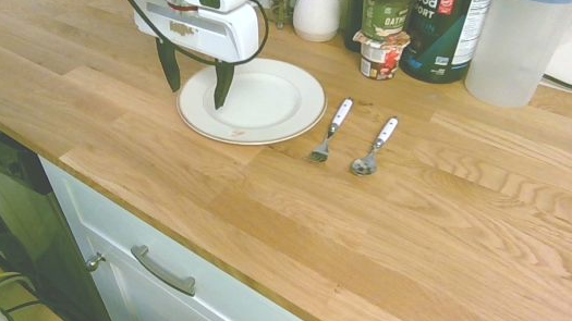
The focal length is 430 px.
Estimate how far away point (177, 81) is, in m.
0.689
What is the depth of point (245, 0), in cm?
53.9
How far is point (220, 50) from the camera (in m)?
0.580
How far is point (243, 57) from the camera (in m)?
0.563
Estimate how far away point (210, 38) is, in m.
0.578
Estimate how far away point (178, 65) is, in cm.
67.8
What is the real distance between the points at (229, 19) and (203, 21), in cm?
5.4
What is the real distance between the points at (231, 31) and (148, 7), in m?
0.148
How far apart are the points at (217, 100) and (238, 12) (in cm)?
15.6
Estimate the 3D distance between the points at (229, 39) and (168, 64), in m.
0.147
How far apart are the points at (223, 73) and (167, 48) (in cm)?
10.4
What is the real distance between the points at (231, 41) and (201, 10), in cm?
5.5
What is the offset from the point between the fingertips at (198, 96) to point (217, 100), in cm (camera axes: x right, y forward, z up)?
3.3, -3.6, -0.9
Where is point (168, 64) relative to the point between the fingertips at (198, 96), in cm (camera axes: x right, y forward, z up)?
-4.4, -2.0, 4.8
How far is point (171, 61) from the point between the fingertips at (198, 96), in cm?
6.9
